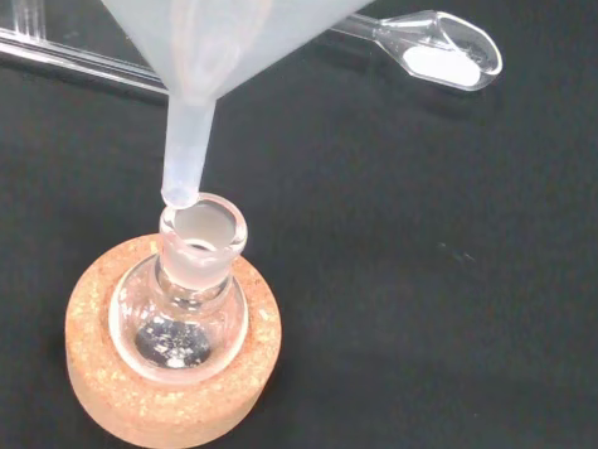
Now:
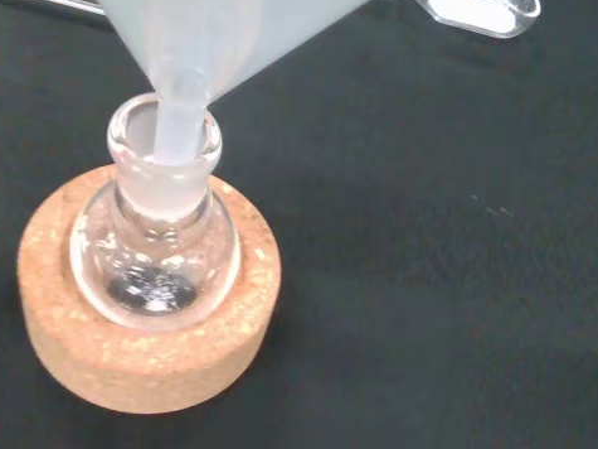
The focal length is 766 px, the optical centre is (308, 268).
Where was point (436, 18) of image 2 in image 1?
[410, 72]
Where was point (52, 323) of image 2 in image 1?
[97, 384]
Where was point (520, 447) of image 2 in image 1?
out of view
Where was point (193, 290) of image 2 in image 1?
[210, 347]
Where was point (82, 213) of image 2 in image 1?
[120, 286]
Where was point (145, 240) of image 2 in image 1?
[174, 316]
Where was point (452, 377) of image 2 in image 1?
[423, 409]
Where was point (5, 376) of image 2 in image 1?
[53, 421]
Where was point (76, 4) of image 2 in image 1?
[88, 70]
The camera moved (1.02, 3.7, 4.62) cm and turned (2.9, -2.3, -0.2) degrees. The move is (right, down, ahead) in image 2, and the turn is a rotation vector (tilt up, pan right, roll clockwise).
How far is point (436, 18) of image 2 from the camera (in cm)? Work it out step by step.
Match in image 1: (410, 72)
Lens distortion: small
Without the rotation = (410, 72) rotated by (-2.9, 2.3, 0.2) degrees = (441, 112)
Disparity in y = 112 - 18 = 94 px
Pixels from centre = 112 - 268 = -156 px
Depth = (focal length × move down - pixels from centre × move ahead) / disparity = (766 × 3.7 - (-156) × 4.62) / 94 = (2834.2 - (-720.72)) / 94 = 3554.92 / 94 = 37.8 cm
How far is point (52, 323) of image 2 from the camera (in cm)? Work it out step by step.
Match in image 1: (97, 384)
Lens distortion: small
Without the rotation = (97, 384) rotated by (-2.9, 2.3, 0.2) degrees = (128, 422)
Disparity in y = 422 - 323 = 99 px
Pixels from centre = 422 - 268 = 154 px
Depth = (focal length × move down - pixels from centre × move ahead) / disparity = (766 × 3.7 - 154 × 4.62) / 99 = (2834.2 - 711.48) / 99 = 2122.72 / 99 = 21.4 cm
